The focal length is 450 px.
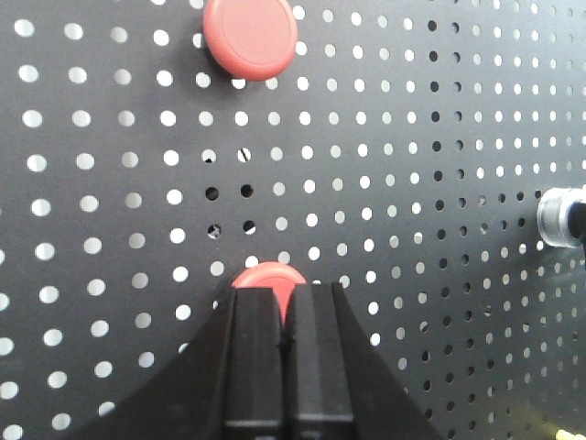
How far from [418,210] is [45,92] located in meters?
0.176

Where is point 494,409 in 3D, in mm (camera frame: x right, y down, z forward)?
(123, 121, 264)

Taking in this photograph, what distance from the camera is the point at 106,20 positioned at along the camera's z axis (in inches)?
6.66

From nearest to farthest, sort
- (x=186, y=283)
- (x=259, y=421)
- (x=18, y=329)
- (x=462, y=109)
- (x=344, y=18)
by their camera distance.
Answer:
(x=259, y=421)
(x=18, y=329)
(x=186, y=283)
(x=344, y=18)
(x=462, y=109)

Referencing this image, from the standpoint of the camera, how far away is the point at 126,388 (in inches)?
6.83

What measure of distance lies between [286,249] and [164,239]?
5.4cm

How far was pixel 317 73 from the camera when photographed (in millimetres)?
205

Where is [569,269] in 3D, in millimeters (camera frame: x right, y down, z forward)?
(184, 44, 293)

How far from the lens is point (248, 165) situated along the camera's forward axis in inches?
7.57

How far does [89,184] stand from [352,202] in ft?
0.378

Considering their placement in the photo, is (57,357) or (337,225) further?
(337,225)

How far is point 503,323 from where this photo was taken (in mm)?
265

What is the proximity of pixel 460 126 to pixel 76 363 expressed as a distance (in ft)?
0.694

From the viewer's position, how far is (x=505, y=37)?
0.845 feet

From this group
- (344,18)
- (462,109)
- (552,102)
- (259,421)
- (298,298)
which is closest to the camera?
(259,421)

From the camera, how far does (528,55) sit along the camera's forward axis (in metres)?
0.266

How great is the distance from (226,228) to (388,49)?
0.390ft

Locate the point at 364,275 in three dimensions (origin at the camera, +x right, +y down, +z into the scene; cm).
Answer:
(3.9, 3.6, 21.9)

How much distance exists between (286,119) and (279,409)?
142 millimetres

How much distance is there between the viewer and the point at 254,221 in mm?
194

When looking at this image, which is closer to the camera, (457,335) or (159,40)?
(159,40)

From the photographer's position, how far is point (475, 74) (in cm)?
24.7

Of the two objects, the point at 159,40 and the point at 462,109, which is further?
the point at 462,109
